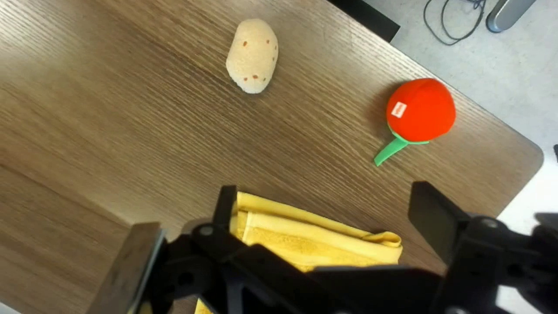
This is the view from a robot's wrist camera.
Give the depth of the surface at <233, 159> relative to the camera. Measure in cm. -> roughly 31 cm
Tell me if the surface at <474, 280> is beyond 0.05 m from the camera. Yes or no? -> yes
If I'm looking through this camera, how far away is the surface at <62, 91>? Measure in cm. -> roughly 31 cm
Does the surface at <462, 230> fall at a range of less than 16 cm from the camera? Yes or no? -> yes
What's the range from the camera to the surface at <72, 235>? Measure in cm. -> roughly 34 cm
